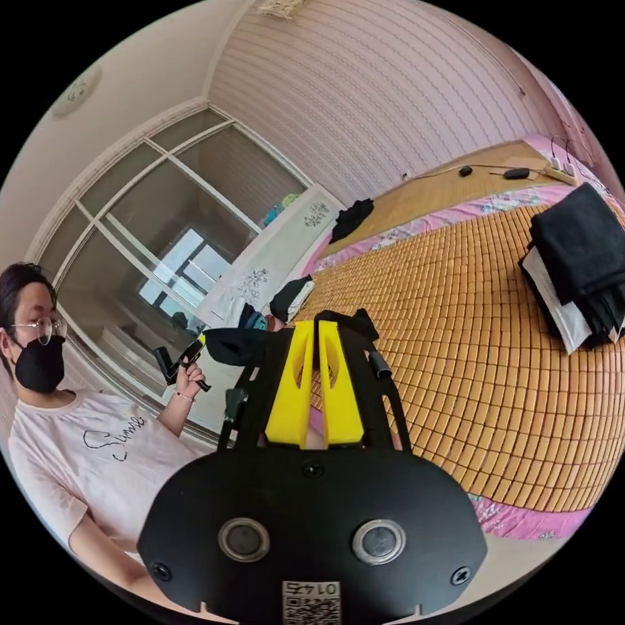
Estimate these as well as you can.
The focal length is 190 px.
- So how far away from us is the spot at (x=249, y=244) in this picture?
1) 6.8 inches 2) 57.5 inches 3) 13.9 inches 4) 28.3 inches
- 2)
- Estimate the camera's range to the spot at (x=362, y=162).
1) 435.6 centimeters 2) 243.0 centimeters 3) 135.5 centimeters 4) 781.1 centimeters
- 3)
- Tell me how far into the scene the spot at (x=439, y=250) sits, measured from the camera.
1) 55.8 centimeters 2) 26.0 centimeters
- 1)
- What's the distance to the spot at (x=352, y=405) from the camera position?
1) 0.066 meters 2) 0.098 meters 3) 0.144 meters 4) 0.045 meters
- 1)
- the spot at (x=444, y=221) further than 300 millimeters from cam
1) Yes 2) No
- 1)
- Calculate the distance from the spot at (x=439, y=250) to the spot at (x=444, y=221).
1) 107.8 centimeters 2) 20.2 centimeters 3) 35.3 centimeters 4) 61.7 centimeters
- 2)
